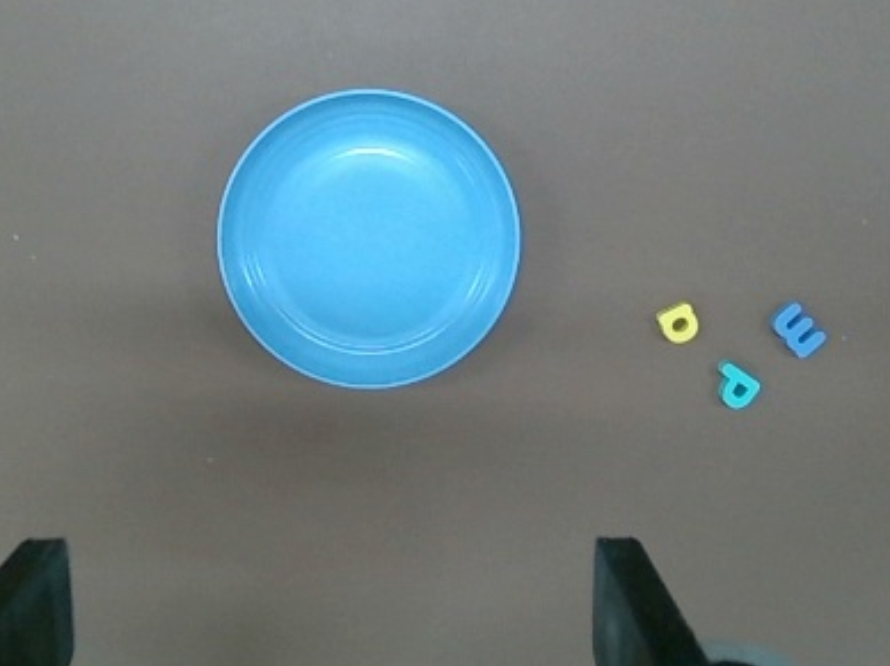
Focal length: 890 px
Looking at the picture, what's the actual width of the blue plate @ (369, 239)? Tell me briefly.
Probably around 19.9 centimetres.
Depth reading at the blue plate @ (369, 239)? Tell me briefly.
Roughly 60.1 centimetres.
